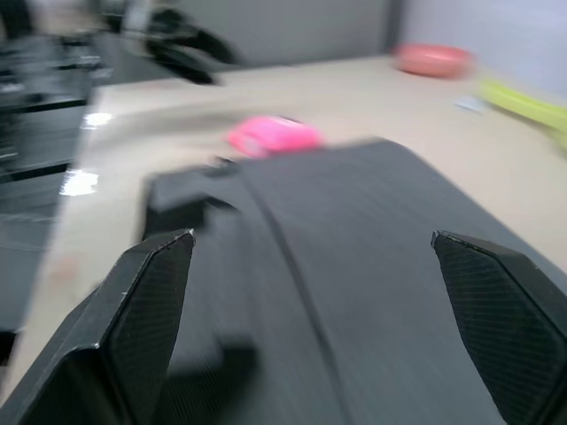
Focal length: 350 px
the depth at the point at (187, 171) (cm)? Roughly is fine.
~39 centimeters
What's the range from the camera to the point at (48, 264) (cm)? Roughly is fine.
~29 centimeters
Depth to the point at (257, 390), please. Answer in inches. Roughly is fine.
~7 inches
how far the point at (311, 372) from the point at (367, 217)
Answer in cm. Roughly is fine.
~15 centimeters
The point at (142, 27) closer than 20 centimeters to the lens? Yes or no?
no
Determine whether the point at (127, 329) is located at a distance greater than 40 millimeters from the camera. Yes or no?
yes
